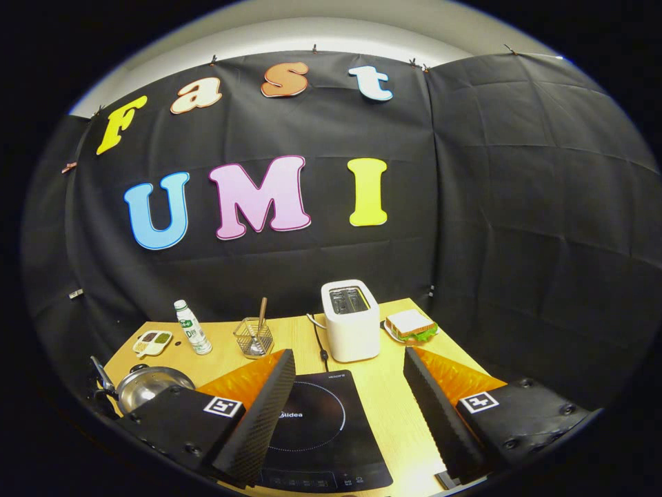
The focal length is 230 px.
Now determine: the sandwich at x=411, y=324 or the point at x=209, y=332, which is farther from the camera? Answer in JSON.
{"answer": "point at x=209, y=332"}

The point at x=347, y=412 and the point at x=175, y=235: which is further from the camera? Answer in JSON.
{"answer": "point at x=175, y=235"}

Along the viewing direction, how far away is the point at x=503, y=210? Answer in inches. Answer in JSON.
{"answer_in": 27.0}

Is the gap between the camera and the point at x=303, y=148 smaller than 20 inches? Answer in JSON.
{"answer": false}

